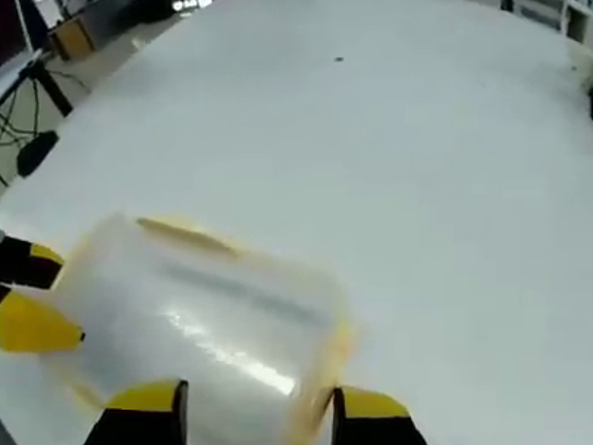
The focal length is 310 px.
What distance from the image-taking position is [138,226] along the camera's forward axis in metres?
0.266

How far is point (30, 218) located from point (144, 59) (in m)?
0.426

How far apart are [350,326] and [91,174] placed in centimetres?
35.2

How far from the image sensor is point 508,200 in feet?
0.775

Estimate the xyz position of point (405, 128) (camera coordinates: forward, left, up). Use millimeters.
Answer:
(298, -114, 97)

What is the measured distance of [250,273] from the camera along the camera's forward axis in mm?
225

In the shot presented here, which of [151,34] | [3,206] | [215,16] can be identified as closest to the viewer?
[3,206]

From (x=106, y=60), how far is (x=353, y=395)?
4099mm

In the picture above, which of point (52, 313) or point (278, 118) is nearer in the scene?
point (52, 313)

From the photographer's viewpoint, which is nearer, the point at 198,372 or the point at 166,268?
the point at 198,372

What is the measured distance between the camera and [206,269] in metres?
0.228

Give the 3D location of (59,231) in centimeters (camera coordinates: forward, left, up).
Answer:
(28.2, 27.0, -0.5)

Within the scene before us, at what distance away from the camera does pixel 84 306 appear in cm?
22.3

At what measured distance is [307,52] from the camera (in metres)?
0.425

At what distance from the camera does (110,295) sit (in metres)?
0.223

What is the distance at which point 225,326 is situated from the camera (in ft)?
0.663

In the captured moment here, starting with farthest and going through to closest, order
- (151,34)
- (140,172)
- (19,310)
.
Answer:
(151,34)
(140,172)
(19,310)

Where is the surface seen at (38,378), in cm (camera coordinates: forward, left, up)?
(18.4, 23.2, -14.0)

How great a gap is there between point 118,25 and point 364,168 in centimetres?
516.7

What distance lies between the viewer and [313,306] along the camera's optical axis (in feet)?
0.681

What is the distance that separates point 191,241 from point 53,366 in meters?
0.176

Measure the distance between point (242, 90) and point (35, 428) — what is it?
0.450 metres

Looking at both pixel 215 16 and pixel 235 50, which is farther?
pixel 215 16
